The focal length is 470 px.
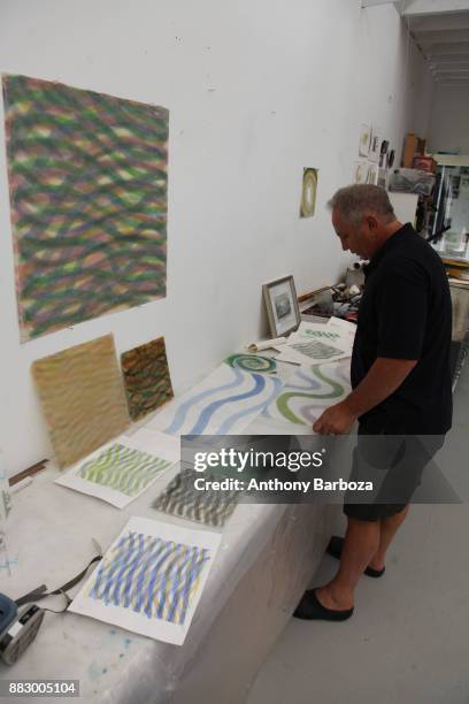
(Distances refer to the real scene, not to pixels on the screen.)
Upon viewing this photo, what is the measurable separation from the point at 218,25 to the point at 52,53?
72cm

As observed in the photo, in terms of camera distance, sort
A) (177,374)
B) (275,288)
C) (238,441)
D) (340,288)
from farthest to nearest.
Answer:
1. (340,288)
2. (275,288)
3. (177,374)
4. (238,441)

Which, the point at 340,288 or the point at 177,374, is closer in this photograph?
the point at 177,374

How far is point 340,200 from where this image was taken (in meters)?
1.40

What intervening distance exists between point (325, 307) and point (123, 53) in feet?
6.29

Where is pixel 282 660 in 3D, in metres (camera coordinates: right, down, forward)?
(0.15, 0.98, 1.48)

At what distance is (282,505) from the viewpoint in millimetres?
1267

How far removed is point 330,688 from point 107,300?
4.36ft

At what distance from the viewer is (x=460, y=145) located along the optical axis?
5348 millimetres

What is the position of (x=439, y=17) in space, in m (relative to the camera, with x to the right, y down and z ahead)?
(1.57, -2.55, 3.56)

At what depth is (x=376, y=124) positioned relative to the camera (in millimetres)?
3379

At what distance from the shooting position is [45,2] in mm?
965

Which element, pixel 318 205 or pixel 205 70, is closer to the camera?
pixel 205 70

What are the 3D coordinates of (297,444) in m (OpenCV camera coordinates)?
(0.20, 0.29, 1.48)

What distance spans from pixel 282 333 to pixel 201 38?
130cm

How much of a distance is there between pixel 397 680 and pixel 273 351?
129 centimetres

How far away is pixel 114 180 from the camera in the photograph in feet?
4.11

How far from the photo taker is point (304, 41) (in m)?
2.06

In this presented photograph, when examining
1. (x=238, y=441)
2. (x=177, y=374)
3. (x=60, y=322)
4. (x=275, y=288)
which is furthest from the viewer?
(x=275, y=288)

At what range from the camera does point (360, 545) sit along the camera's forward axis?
60.4 inches

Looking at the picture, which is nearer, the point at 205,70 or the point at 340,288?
the point at 205,70

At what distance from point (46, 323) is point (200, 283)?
27.4 inches

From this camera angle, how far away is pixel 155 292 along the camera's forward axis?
1509 millimetres
